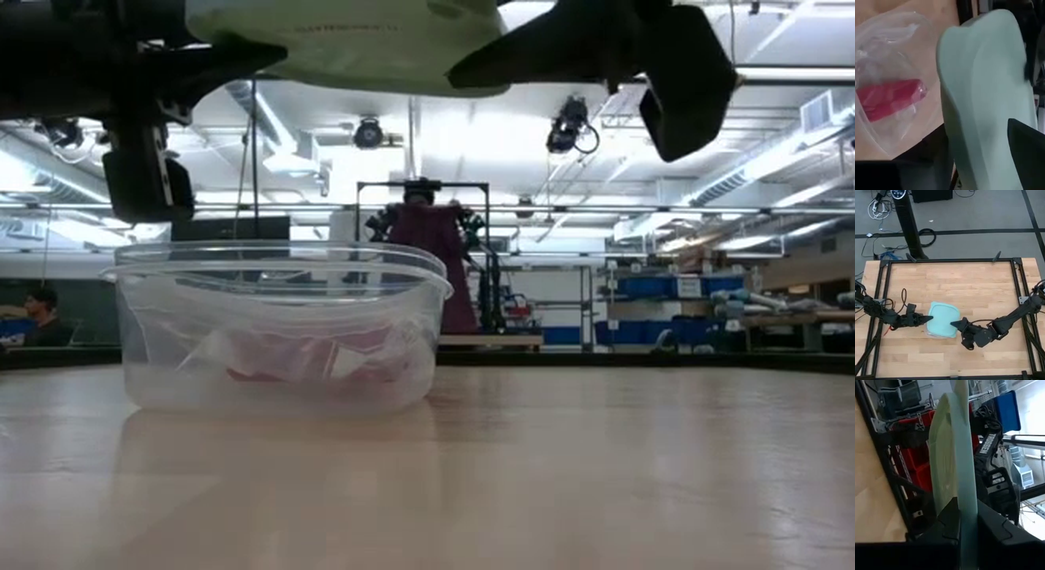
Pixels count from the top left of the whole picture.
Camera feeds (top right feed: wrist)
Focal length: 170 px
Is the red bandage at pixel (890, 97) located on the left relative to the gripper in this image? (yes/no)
Yes
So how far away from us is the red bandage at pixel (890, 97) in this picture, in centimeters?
Roughly 24.9 cm.
